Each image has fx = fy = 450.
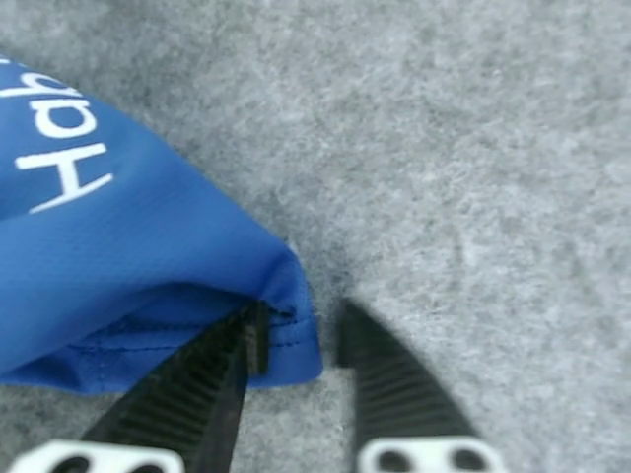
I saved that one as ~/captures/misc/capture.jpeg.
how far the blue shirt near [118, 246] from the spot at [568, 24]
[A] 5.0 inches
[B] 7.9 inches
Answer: A
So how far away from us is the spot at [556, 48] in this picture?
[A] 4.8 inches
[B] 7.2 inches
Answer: A
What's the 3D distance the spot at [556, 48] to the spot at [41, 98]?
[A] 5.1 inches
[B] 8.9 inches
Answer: A
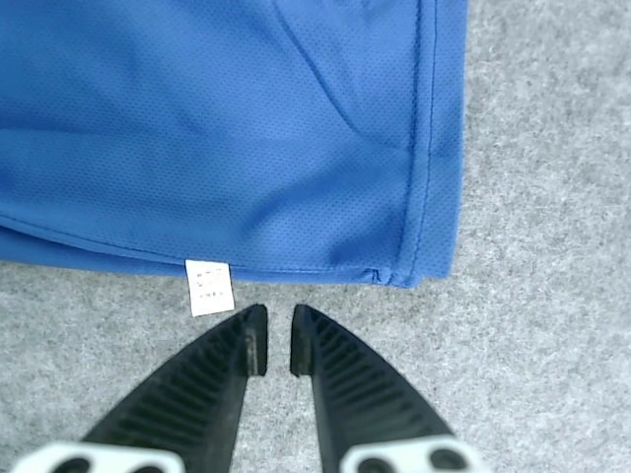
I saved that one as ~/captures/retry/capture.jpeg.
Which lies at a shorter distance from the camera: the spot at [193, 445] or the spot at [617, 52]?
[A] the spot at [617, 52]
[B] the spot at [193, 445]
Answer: B
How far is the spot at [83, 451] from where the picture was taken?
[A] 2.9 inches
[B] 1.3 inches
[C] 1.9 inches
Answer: A
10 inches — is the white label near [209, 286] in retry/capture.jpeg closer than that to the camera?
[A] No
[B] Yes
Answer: B
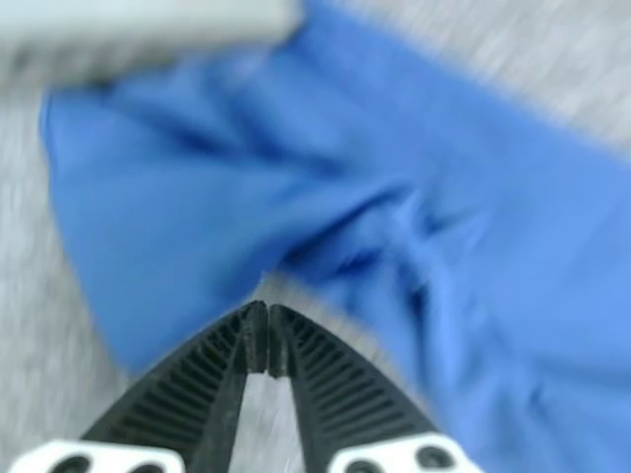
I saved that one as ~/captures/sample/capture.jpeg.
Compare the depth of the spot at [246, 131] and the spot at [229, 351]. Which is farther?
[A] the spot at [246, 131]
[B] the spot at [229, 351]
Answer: A
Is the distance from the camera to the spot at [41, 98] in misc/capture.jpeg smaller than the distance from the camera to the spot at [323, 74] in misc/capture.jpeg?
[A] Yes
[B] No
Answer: A
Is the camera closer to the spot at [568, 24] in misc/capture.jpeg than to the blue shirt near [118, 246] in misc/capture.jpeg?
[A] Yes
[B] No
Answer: B
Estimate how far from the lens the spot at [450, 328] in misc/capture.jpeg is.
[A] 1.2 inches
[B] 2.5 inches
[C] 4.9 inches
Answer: C
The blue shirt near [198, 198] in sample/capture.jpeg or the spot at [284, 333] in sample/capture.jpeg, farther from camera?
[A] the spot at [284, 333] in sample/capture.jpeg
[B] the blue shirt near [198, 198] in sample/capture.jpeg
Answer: B
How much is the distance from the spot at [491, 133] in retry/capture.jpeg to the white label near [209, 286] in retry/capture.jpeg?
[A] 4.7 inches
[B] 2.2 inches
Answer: A
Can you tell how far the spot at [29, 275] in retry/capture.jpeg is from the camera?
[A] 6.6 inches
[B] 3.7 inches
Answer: A
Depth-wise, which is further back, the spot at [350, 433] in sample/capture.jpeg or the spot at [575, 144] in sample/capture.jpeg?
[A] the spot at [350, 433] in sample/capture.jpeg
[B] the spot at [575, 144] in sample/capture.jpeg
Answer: B
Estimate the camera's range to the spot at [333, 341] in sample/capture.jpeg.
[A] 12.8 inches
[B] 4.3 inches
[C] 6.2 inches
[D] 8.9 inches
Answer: B
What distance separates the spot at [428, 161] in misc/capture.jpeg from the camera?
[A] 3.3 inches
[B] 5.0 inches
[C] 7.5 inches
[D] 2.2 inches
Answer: B
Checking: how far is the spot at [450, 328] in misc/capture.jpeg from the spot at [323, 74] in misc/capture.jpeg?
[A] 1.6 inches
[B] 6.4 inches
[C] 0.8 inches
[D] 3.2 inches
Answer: D
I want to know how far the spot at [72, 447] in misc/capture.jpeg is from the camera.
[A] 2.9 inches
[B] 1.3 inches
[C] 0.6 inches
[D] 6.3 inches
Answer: A
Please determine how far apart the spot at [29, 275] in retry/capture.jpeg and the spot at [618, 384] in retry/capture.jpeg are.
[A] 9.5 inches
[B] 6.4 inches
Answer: A
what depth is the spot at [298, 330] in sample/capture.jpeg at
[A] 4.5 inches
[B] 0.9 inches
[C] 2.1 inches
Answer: A
